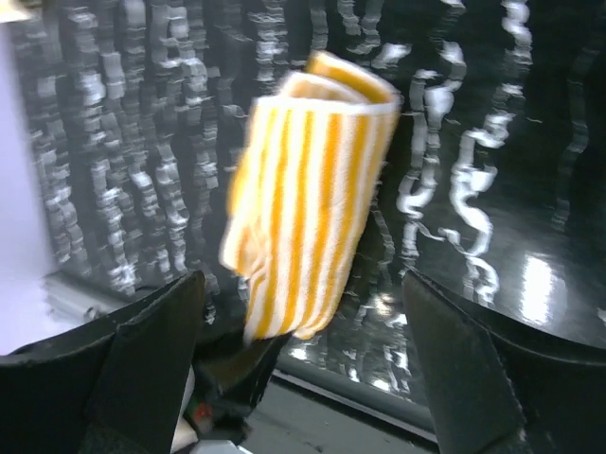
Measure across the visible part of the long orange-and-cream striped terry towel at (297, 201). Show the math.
Real size ≈ 21.7 cm
Edges: (254, 338), (342, 60)
Apparent size = √((342 - 254)² + (338 - 60)²) = 292 px
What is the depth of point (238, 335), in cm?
27.9
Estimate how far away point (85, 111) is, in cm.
50.3
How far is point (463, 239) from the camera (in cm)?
27.0
